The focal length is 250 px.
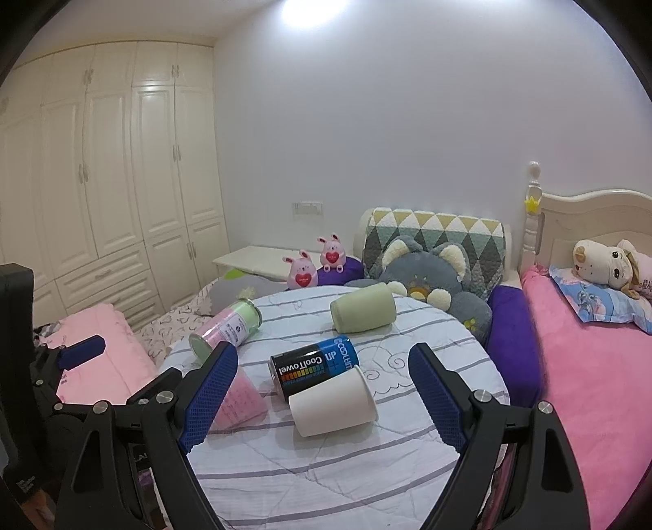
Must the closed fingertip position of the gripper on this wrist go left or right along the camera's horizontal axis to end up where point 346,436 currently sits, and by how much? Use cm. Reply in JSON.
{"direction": "right", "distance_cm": 2.7}

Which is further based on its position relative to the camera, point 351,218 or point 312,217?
point 312,217

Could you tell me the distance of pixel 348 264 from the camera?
114.3cm

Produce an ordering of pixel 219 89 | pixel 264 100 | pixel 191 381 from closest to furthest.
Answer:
pixel 191 381 < pixel 264 100 < pixel 219 89

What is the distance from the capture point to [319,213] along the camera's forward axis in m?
1.545

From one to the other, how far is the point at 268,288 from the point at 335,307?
2.948 feet

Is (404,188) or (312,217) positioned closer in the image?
(404,188)

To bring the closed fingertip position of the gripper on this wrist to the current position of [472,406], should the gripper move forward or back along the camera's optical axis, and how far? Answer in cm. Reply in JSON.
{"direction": "back", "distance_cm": 6.1}

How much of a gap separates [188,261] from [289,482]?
2057 millimetres

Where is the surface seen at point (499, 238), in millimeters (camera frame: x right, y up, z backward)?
(758, 173, -867)

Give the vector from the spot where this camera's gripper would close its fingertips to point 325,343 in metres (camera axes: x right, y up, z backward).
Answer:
(0.004, -0.049, -0.201)

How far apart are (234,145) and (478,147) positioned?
1.729 m

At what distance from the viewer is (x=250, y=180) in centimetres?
177.3

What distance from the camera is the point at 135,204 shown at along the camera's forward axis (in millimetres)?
1420

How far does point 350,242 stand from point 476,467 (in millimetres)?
1483

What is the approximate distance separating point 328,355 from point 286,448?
12.9 cm

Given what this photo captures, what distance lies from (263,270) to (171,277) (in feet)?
3.052

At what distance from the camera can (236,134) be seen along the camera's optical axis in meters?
1.681

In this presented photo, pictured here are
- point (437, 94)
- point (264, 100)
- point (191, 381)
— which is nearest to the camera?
point (191, 381)

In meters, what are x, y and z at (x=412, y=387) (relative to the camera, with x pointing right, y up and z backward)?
(0.125, -0.149, -0.307)

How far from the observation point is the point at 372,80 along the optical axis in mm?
1013

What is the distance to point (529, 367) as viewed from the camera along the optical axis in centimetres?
43.4

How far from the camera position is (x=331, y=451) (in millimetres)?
232

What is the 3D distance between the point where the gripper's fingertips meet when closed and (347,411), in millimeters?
151

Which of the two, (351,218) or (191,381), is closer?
(191,381)

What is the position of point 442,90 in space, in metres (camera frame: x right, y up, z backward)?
(0.580, 0.905, -0.848)

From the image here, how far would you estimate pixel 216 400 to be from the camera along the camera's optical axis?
8.8 centimetres
